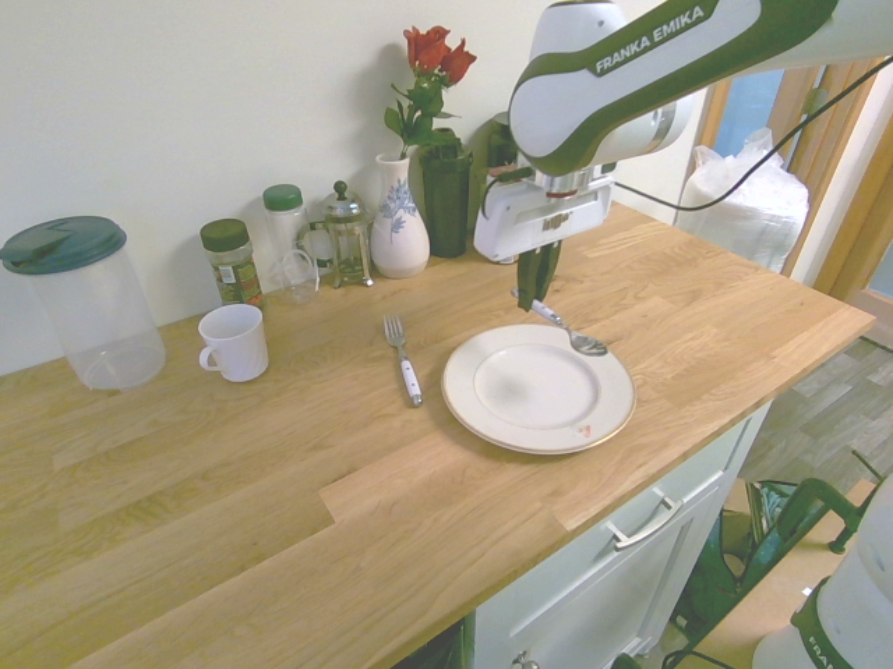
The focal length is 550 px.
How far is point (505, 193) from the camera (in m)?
0.600
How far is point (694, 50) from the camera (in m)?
0.360
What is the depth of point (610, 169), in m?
0.644
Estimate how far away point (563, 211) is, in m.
0.655
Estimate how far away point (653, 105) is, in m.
0.393
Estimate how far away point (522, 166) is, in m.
0.608
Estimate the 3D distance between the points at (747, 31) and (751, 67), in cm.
2.7
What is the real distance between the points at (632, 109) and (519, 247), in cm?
24.9
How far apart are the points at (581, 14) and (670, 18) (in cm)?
17.2
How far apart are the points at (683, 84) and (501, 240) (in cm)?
26.9
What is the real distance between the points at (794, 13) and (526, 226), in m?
0.335
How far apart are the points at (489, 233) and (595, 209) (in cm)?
16.9
